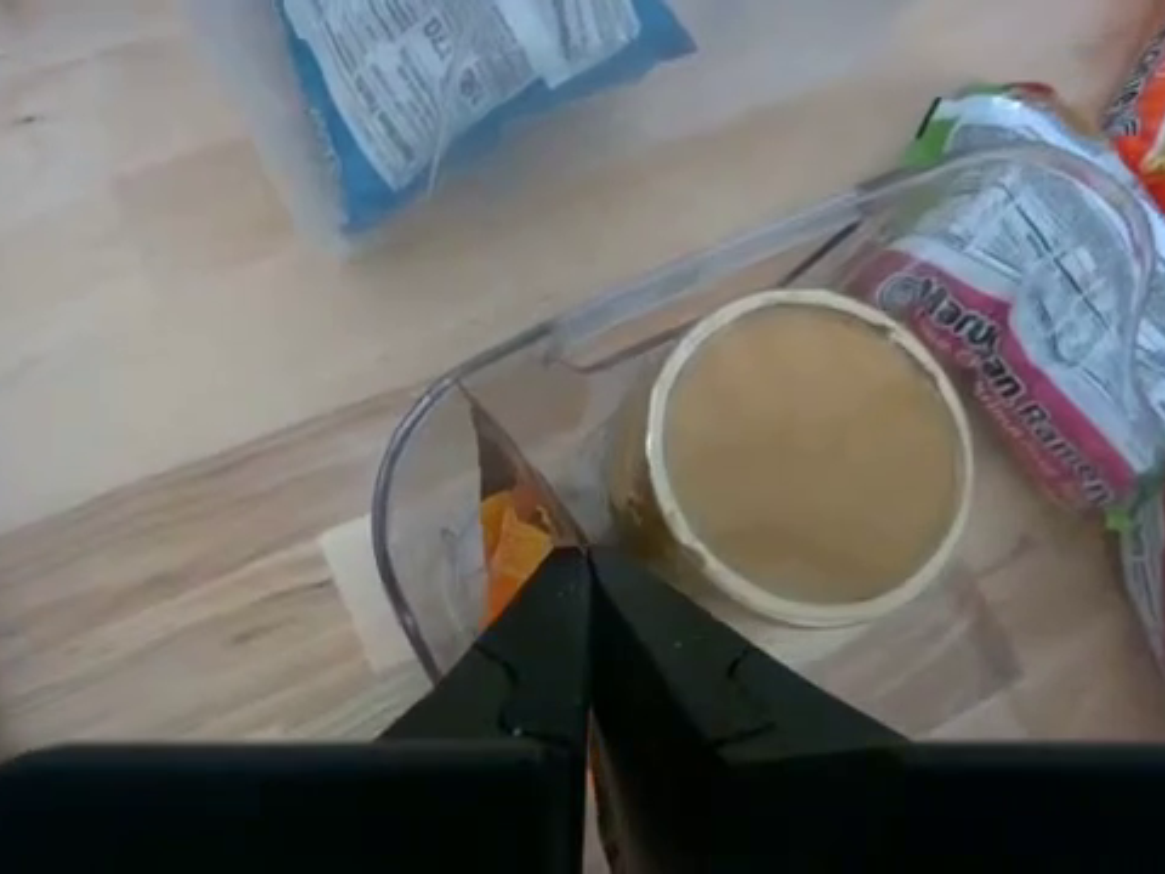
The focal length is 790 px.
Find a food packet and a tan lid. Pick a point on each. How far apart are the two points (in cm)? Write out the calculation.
Food packet: pixel (1006, 275), depth: about 22.9 cm
Tan lid: pixel (804, 416), depth: about 12.3 cm
Offset across the image: about 10.8 cm
Depth offset = 22.9 - 12.3 = 10.6 cm
Straight-line distance = sqrt(offset across the image^2 + depth offset^2) = sqrt(10.8^2 + 10.6^2) = 15.1 cm
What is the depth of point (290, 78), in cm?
25.9
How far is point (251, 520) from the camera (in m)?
0.230
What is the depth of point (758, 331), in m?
0.127
